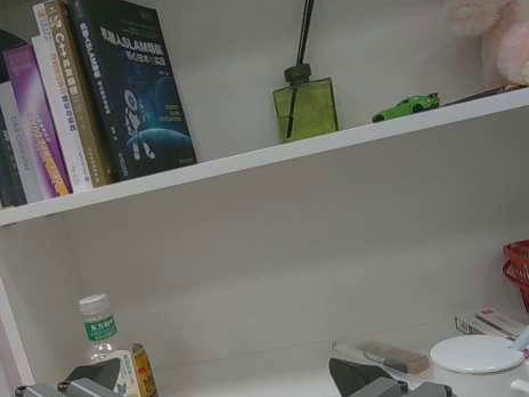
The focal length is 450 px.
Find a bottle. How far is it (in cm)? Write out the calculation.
Pixel: (306, 103)
Opposite edges: (275, 106), (333, 96)
Span in the image = sqrt((333 - 275)**2 + (106 - 96)**2) = 59 px
Real span ~ 8.7 cm
Depth = focal length * real span / span in the image = 450 * 8.7 / 59 = 66.4 cm
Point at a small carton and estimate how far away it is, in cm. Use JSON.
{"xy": [488, 321], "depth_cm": 66.7}
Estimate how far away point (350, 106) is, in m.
0.704
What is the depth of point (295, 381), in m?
0.670
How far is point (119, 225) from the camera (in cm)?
78.1
